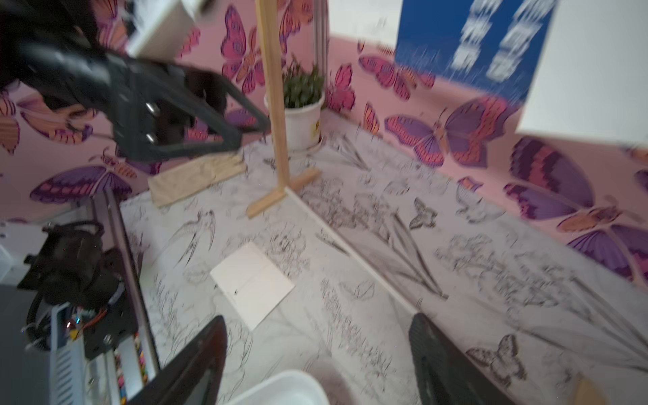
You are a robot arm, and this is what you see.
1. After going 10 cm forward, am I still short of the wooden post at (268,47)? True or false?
true
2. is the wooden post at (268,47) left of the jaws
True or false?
true
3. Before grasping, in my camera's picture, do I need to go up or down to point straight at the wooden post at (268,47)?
up
